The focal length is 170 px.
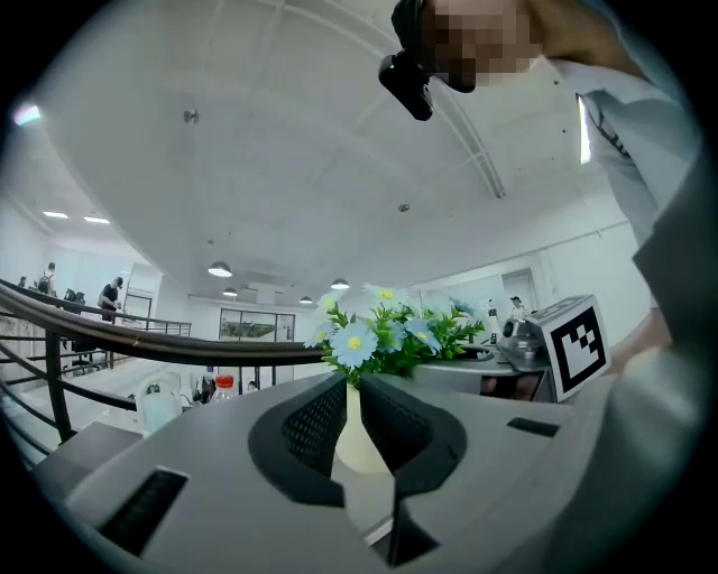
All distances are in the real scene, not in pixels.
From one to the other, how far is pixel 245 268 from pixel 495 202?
781.1 centimetres

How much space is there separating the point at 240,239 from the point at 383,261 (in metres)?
4.214

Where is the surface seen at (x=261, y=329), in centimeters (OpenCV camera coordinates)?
(-433.7, 193.7, 683.2)

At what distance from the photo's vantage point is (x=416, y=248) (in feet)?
13.579

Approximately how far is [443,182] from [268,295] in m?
6.505

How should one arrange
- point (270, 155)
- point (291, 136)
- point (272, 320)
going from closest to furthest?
point (291, 136)
point (270, 155)
point (272, 320)

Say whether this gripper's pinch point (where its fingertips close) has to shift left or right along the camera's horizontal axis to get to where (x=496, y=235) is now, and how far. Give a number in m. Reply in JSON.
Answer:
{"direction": "right", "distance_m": 2.677}

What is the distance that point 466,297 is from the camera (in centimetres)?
478.8

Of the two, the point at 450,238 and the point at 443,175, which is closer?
the point at 443,175

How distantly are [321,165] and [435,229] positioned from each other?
285.9cm

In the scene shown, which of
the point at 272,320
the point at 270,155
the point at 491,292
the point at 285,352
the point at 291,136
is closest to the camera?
the point at 285,352

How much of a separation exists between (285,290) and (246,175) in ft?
17.249

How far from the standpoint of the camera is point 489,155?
1.773m

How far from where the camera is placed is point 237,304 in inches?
251.55

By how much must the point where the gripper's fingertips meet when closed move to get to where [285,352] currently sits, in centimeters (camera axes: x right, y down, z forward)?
(-25.9, 17.5, 41.8)

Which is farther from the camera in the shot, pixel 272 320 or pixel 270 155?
pixel 272 320

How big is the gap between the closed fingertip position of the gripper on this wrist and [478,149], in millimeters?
3226

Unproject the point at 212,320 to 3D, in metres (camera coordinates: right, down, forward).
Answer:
(-6.109, 1.435, 5.688)

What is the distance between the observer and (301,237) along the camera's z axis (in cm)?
443.4

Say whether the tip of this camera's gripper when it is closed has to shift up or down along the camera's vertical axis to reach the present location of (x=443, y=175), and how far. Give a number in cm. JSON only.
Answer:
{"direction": "up", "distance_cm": 204.9}

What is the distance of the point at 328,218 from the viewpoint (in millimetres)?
3812

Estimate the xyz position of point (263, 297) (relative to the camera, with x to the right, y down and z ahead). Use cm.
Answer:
(-366.2, 45.4, 594.0)

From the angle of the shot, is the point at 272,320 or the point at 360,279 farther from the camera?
the point at 272,320

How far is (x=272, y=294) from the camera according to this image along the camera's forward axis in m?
6.140

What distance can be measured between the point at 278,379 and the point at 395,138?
9961 mm

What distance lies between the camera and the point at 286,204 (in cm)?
329.8

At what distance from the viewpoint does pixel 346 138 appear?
1.996 meters
